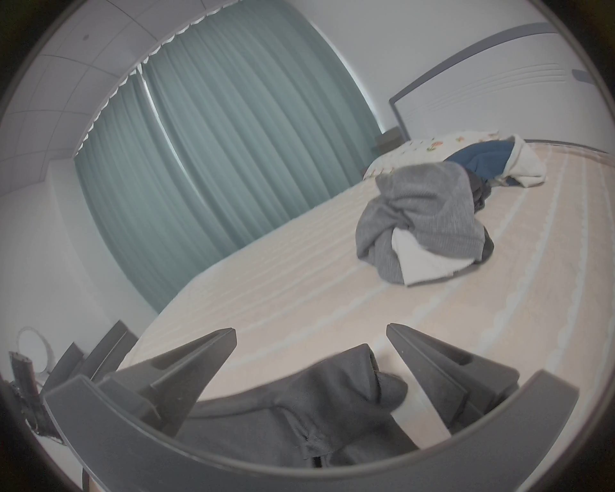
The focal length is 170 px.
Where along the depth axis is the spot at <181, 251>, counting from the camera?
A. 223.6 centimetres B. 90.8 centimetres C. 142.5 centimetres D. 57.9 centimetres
C.
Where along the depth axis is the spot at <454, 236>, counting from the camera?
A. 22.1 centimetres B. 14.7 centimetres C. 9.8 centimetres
B.
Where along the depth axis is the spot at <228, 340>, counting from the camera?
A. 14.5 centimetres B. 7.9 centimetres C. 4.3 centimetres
B.
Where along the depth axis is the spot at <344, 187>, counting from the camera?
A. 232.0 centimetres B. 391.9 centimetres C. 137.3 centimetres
C.
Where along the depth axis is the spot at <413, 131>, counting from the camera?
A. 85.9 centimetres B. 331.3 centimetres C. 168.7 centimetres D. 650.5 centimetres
A.
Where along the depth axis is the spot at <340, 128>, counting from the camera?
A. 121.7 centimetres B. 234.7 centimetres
A.
